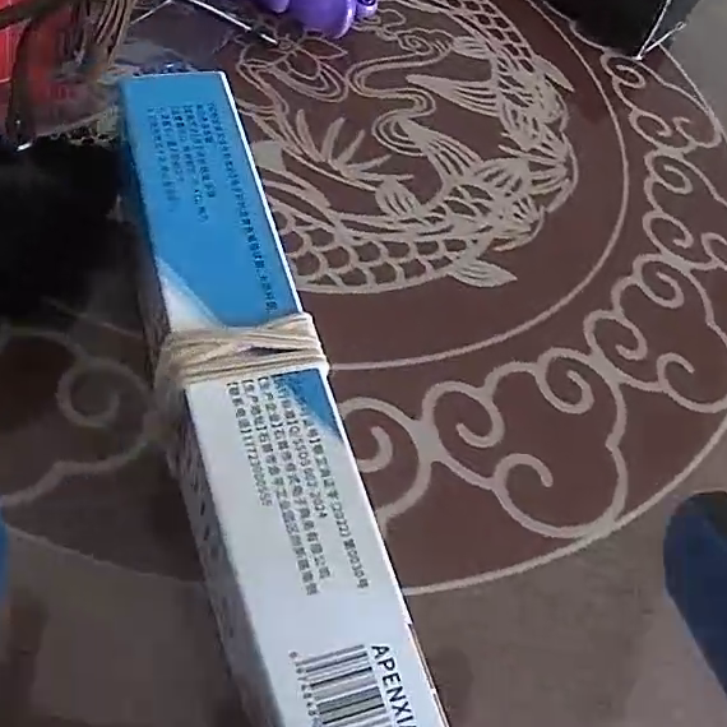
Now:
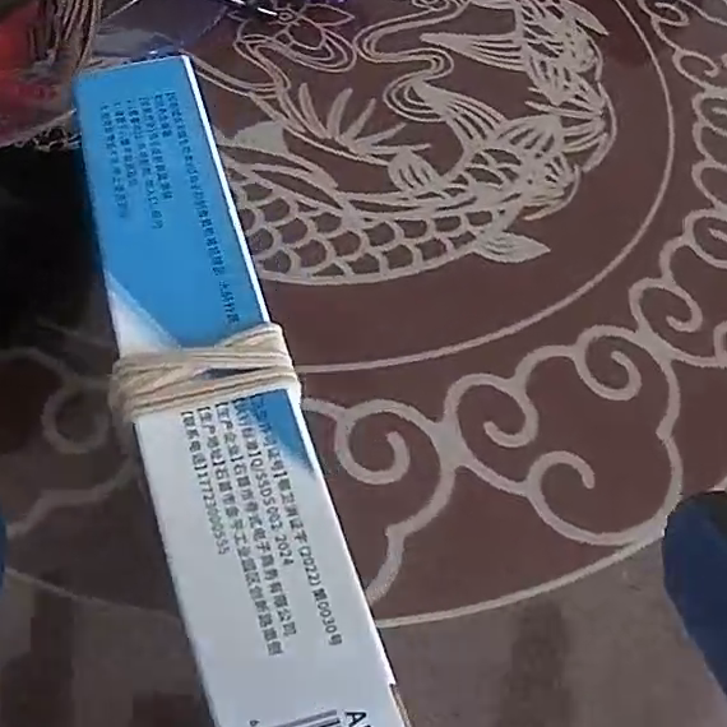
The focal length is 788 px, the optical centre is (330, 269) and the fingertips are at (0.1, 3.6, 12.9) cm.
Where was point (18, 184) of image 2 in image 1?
[60, 173]
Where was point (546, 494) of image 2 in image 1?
[510, 490]
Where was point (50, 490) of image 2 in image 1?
[62, 460]
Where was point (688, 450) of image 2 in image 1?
[632, 462]
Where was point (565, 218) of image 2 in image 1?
[530, 252]
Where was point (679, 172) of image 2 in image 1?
[631, 220]
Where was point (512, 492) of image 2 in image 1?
[481, 486]
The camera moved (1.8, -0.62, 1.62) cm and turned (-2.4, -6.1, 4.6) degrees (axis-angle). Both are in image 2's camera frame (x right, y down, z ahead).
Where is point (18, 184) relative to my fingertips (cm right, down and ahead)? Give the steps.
Match in image 1: (60, 173)
Lens distortion: large, but it mostly cancels out here
Without the rotation = (60, 173) rotated by (2.4, 6.1, -4.6) degrees = (142, 161)
Parallax in x = 142 − 18 = 124 px
Pixels from centre = 142 − 330 = -188 px
Depth = (focal length × move right − pixels from centre × move ahead) ÷ parallax = (788 × 1.8 − (-188) × 1.62) ÷ 124 = (1418.4 − (-304.56)) ÷ 124 = 1722.96 ÷ 124 = 13.9 cm
Right of the camera ≈ -5.9 cm
Down from the camera ≈ -1.6 cm
Offset = (right, down, depth) − fingertips = (-5.9, -1.6, 13.9) − (0.1, 3.6, 12.9) = (-6.0, -5.2, 1.0) cm
Is that point where the fingertips would close? no
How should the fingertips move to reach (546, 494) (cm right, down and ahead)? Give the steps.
Match in image 1: (510, 490)
Lens distortion: large, but it mostly cancels out here
Without the rotation = (510, 490) rotated by (2.4, 6.1, -4.6) degrees = (615, 442)
Parallax in x = 615 − 546 = 69 px
Pixels from centre = 615 − 330 = 285 px
Depth = (focal length × move right − pixels from centre × move ahead) ÷ parallax = (788 × 1.8 − 285 × 1.62) ÷ 69 = (1418.4 − 461.7) ÷ 69 = 956.7 ÷ 69 = 13.9 cm
Right of the camera ≈ 4.0 cm
Down from the camera ≈ 4.2 cm
Offset = (right, down, depth) − fingertips = (4.0, 4.2, 13.9) − (0.1, 3.6, 12.9) = (3.9, 0.6, 1.0) cm
Is that point where the fingertips would close? maybe
